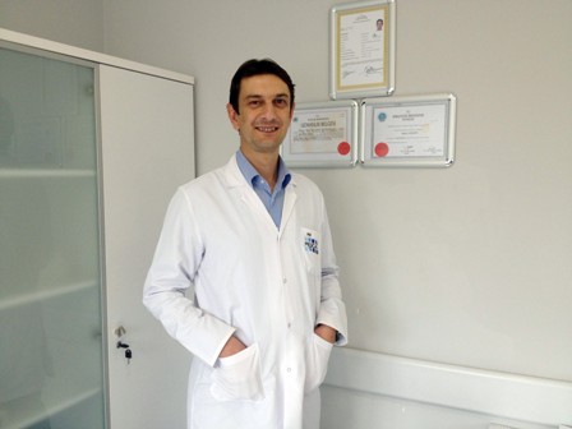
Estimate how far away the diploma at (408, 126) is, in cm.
198.8
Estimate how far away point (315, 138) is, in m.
2.134
